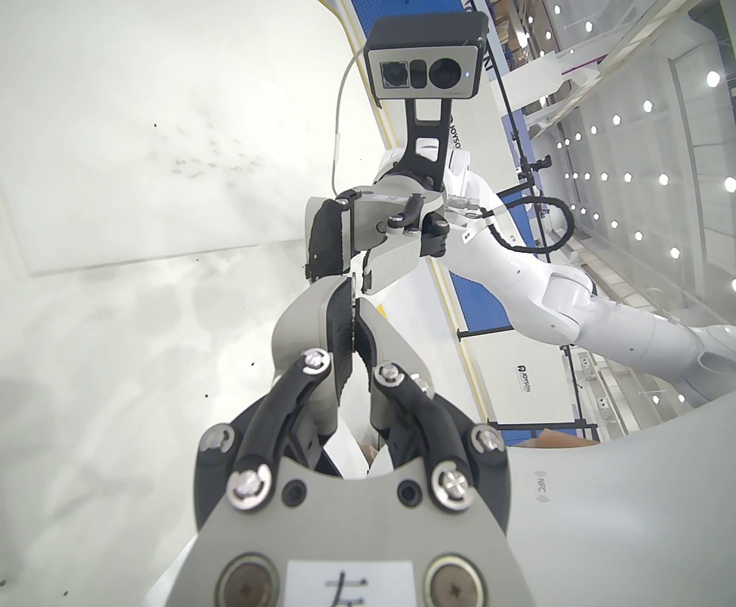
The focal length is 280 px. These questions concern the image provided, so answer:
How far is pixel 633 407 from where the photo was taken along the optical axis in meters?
3.97

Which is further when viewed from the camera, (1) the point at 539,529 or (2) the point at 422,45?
(1) the point at 539,529

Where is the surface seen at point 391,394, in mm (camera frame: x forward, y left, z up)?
(80, -10, -27)

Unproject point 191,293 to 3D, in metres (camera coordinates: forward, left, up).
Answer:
(0.213, 0.130, 0.008)

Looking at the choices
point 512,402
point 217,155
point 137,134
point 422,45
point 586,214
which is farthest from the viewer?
point 586,214

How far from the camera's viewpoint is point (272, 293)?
0.931 feet

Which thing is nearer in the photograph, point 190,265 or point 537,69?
point 190,265

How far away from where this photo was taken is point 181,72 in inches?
9.02

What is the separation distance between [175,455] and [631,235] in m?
7.46

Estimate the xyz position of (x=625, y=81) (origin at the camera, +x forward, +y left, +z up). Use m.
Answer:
(3.829, -4.248, 3.519)

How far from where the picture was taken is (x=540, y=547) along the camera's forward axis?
9.96 inches

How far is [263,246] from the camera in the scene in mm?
282

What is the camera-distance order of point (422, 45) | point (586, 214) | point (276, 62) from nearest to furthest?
1. point (422, 45)
2. point (276, 62)
3. point (586, 214)

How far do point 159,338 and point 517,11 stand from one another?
7.15m

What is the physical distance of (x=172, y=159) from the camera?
0.698 feet

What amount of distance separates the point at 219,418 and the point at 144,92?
0.866 ft

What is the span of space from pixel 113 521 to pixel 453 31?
338 mm

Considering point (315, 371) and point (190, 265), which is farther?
point (190, 265)

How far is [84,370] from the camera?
0.15 meters

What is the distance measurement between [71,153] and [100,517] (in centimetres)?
22.0

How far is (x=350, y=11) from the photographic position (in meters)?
2.54

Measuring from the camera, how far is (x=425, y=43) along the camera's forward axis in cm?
13.8
